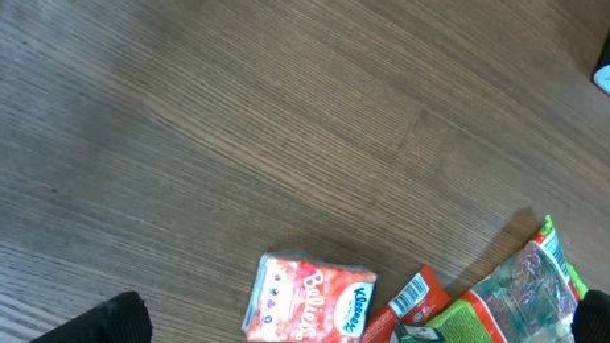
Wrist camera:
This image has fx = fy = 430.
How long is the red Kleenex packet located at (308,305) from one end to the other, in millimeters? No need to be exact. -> 72 millimetres.
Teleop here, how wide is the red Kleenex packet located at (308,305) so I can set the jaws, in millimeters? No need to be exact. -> 49 millimetres.
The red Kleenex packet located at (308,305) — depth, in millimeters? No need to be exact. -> 260 millimetres.
